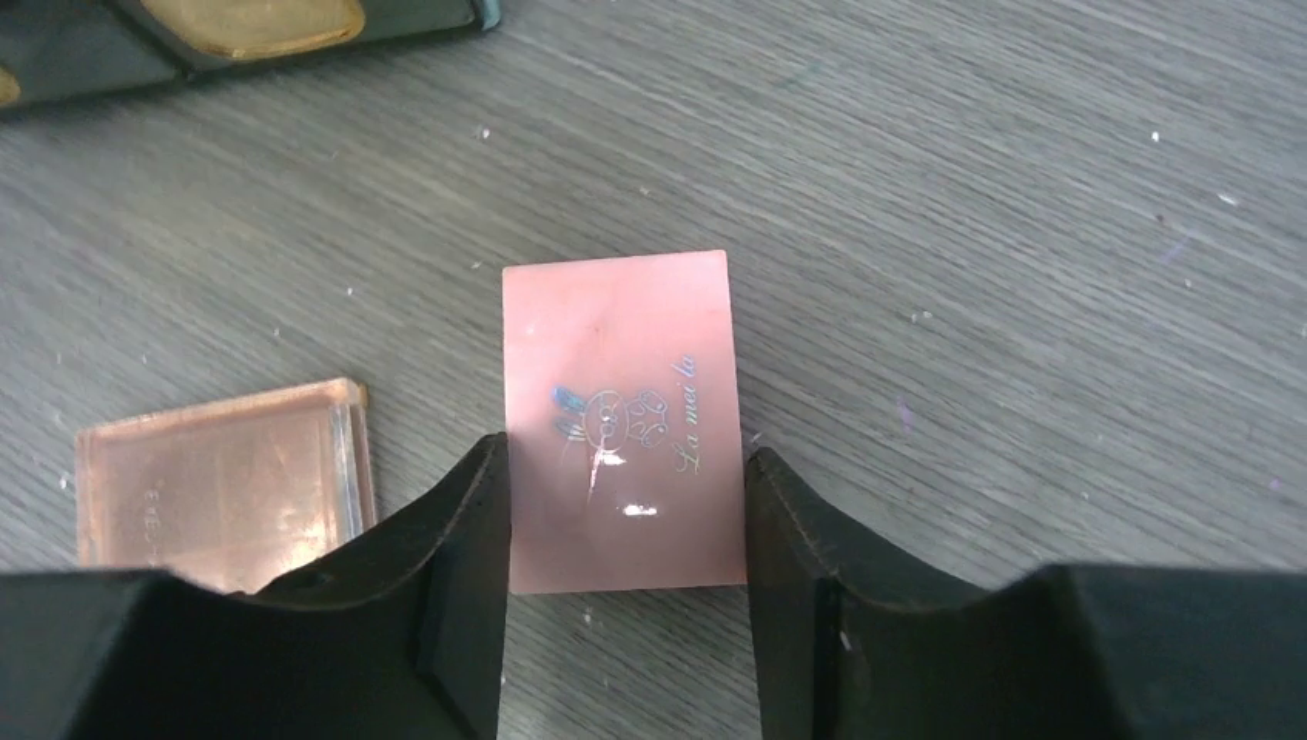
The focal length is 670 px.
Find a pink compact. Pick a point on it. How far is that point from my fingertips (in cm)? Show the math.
Where the fingertips would meet: at (631, 459), depth ≈ 14.9 cm
Pink compact: at (618, 346), depth ≈ 13.8 cm
Forward = object depth - fingertip depth = 13.8 - 14.9 = -1.1 cm
Right of the fingertips ≈ -0.3 cm
Down from the fingertips ≈ -2.5 cm
Straight-line distance = √(forward² + right² + down²) = √((-1.1)² + (-0.3)² + (-2.5)²) = 2.7 cm
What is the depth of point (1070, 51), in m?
0.16
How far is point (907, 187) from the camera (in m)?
0.16
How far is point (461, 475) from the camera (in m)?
0.12
